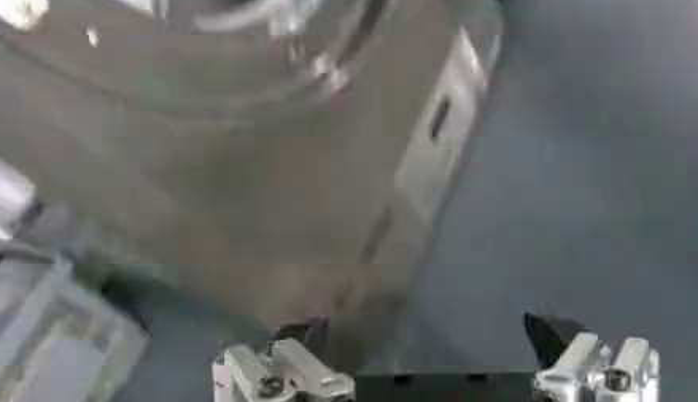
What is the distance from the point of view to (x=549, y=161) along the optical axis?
0.685 meters

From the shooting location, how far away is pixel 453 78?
73.5cm

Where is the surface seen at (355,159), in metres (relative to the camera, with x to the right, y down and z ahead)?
(0.010, -0.048, 0.615)

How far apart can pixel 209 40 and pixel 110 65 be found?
0.091m

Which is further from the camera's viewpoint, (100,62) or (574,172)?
(574,172)

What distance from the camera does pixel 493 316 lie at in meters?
0.599

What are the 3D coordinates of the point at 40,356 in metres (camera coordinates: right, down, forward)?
(-0.465, 0.238, 0.849)

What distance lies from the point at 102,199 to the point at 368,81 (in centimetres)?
31.5

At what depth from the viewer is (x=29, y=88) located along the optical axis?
0.392 metres

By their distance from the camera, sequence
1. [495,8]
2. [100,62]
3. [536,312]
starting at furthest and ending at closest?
[495,8]
[536,312]
[100,62]

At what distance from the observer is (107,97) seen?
1.407 feet

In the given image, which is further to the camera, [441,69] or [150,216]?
[441,69]

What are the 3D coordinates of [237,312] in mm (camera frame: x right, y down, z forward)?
(-109, 111, 539)

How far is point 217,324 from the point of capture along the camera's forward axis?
909 millimetres

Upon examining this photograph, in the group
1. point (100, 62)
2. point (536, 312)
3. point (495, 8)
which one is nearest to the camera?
point (100, 62)

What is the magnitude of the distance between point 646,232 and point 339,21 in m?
0.414

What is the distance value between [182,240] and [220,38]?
7.31 inches

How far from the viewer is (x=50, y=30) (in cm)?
39.6

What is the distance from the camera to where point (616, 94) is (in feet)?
2.242

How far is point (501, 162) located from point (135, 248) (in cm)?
48.6

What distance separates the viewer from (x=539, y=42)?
833 millimetres

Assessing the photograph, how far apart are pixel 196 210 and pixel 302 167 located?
12.3 centimetres
